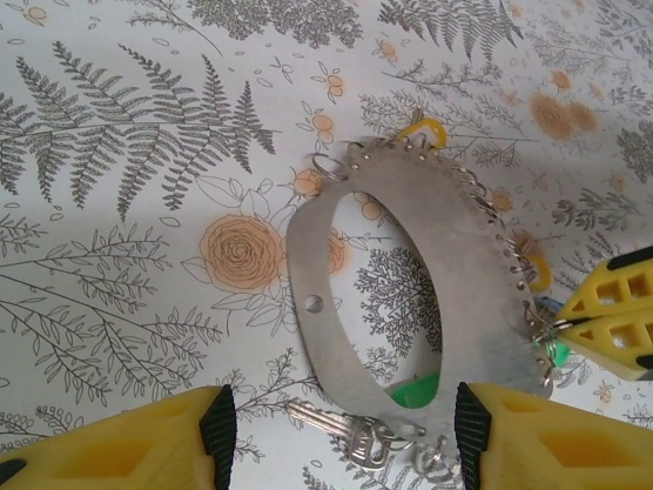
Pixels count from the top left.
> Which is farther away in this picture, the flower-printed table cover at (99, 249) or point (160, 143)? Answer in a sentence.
I think point (160, 143).
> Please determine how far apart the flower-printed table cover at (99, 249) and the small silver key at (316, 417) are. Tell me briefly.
Just about 120 mm.
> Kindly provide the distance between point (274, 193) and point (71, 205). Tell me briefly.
~94 mm
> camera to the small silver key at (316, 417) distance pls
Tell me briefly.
206 mm from the camera.
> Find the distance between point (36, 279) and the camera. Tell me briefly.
About 186 mm from the camera.
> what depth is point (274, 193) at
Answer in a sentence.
Its depth is about 242 mm.
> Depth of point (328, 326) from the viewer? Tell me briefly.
222 mm from the camera.
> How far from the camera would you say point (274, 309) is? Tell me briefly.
Around 218 mm.
